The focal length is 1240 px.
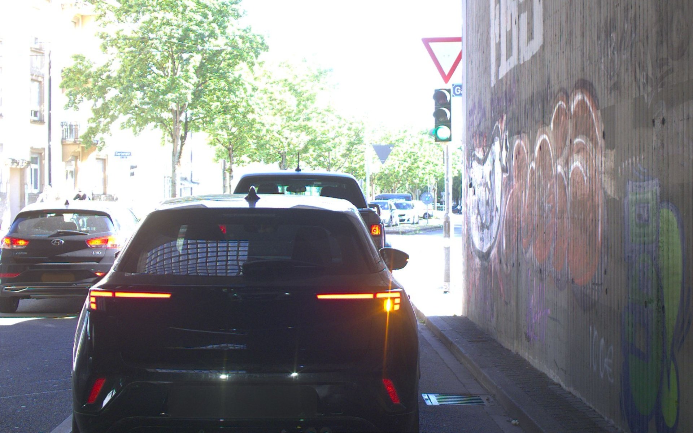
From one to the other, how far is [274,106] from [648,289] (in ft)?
177

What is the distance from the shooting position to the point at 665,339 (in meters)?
6.73

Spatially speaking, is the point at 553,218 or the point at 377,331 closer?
the point at 377,331

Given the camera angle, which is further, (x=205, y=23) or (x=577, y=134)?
(x=205, y=23)

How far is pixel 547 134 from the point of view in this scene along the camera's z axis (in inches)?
405

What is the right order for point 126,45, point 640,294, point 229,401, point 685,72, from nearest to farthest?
point 229,401 < point 685,72 < point 640,294 < point 126,45

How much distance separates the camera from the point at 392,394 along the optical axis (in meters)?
5.75

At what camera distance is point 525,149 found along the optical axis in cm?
1131

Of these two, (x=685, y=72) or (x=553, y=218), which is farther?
(x=553, y=218)

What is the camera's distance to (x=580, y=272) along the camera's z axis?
8.96 metres

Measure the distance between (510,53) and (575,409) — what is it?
15.5ft

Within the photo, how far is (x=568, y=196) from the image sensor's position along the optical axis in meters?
9.43

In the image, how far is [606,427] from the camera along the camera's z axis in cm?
779

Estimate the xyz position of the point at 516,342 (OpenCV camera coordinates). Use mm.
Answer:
(1633, 1229, 11727)

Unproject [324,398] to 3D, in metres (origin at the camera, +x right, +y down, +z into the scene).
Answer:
(-0.09, 0.88, 5.89)

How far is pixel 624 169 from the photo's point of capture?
302 inches

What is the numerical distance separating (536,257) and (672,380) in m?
4.24

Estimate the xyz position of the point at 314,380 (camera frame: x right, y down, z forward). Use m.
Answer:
(-0.14, 0.79, 5.84)

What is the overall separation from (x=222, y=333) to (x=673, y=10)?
2943mm

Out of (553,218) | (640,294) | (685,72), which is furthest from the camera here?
(553,218)

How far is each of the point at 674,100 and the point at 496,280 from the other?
268 inches

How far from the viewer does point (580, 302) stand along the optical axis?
8982mm

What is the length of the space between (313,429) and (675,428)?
204 centimetres
